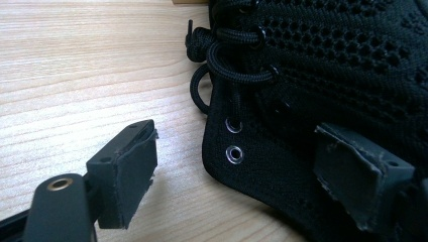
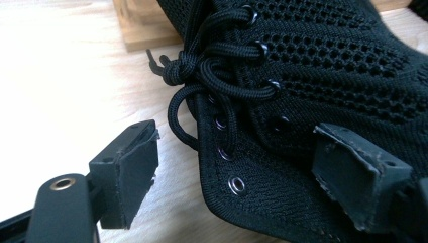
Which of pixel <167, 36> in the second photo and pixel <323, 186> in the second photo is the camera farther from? pixel <167, 36> in the second photo
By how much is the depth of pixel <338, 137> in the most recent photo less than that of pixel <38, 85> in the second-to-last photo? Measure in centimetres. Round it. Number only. 5
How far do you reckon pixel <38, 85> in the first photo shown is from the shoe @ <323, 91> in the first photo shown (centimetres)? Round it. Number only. 16
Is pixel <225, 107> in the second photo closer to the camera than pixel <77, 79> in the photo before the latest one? yes
